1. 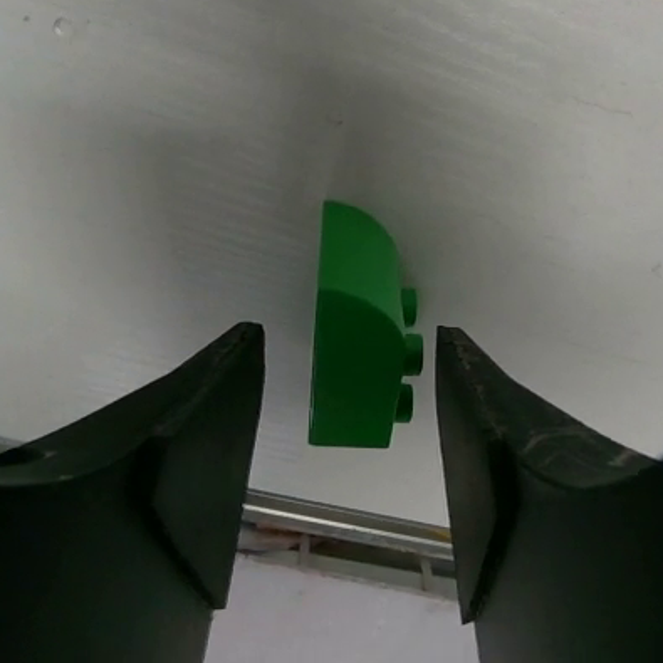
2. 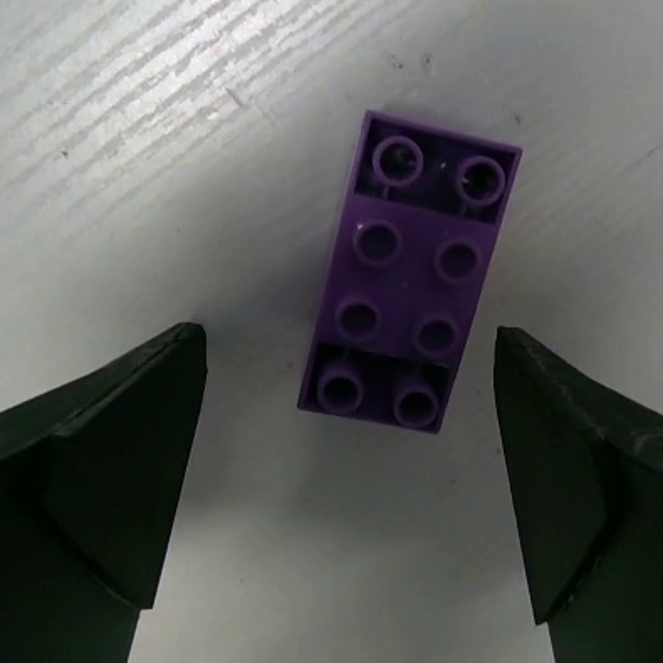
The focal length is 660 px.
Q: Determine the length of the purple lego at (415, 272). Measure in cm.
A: approximately 6.1 centimeters
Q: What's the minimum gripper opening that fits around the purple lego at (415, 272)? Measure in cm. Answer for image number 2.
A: approximately 3.0 centimeters
